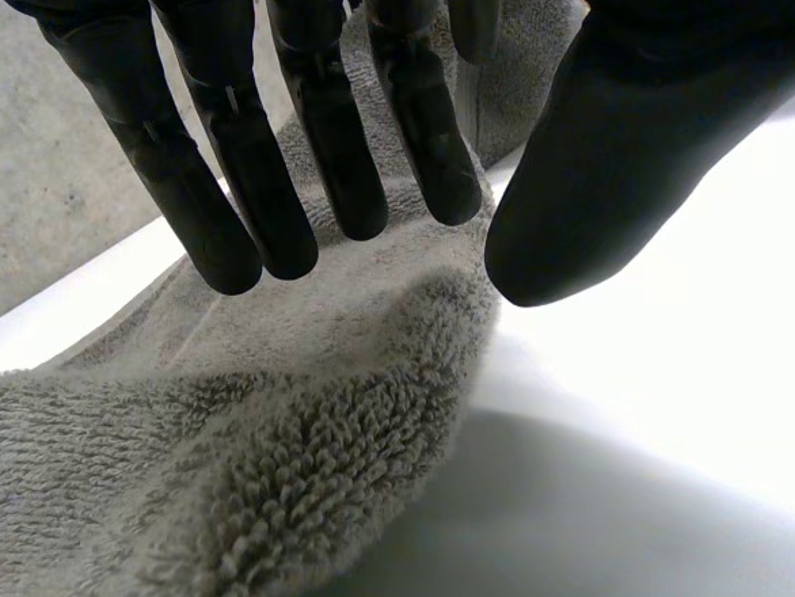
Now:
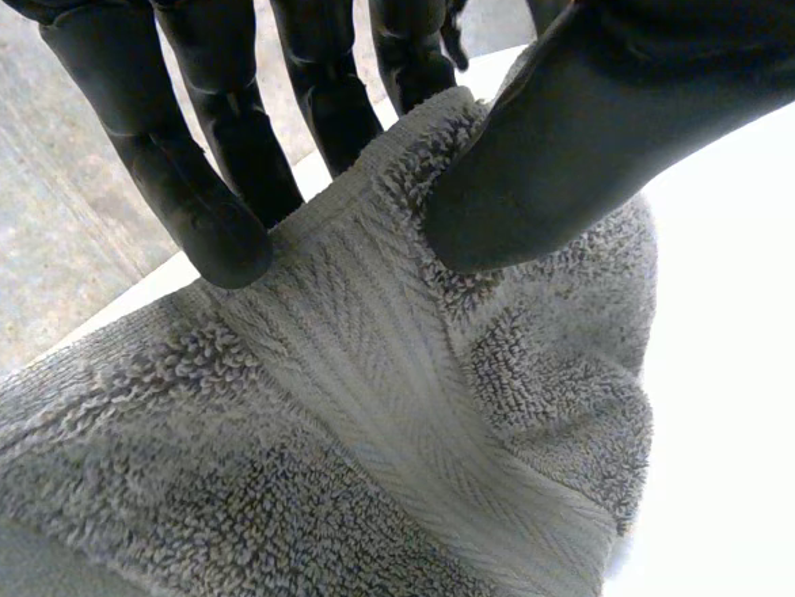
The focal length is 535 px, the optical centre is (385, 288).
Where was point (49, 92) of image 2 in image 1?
out of view
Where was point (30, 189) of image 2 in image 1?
out of view
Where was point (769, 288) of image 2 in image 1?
[716, 326]
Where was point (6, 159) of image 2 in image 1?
out of view
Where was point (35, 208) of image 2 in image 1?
out of view
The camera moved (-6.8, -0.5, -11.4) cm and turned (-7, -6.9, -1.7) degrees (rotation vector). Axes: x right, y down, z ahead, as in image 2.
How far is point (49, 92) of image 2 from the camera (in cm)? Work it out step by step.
Match in image 1: out of view, so can't triangulate
Depth by eye ≈ 65.3 cm
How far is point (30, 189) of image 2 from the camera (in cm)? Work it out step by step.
Match in image 1: out of view, so can't triangulate
Depth by eye ≈ 65.2 cm
